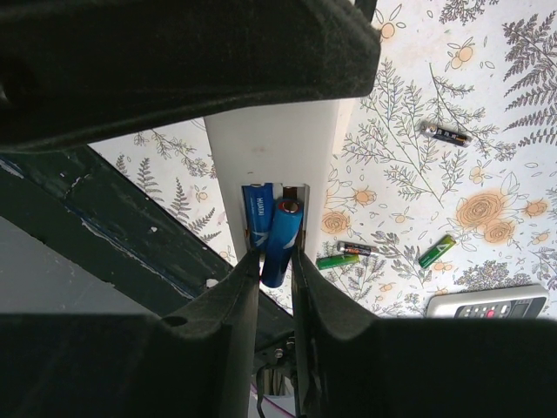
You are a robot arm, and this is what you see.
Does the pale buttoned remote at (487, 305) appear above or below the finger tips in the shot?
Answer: Below
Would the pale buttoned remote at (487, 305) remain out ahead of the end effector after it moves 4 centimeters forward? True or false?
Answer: True
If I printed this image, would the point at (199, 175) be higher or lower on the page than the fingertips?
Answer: Higher
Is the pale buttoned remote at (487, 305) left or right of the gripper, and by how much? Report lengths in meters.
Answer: Right by 0.243 meters
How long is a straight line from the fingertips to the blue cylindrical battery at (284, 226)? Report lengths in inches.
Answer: 1.2 inches
